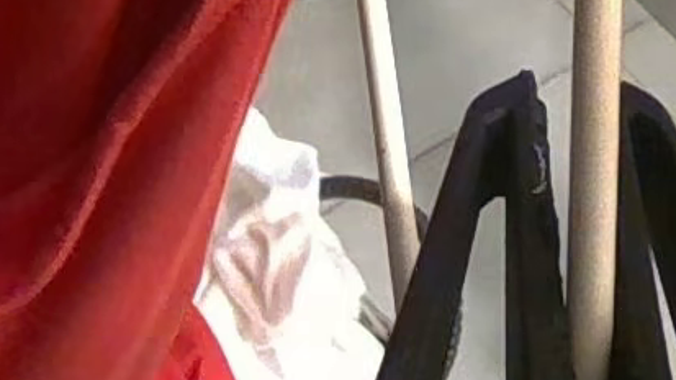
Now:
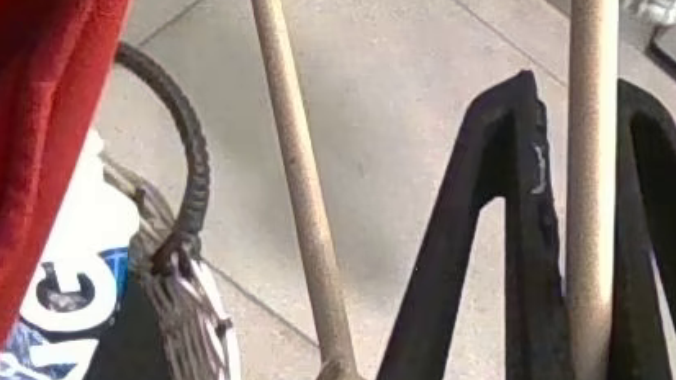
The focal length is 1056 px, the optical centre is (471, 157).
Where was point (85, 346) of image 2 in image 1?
out of view
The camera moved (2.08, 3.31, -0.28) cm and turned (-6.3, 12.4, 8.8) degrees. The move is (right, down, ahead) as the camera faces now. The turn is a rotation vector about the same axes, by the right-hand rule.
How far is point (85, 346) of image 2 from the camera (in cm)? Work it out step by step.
Same point in image 1: out of view, so can't triangulate
Depth by eye ≈ 50.3 cm
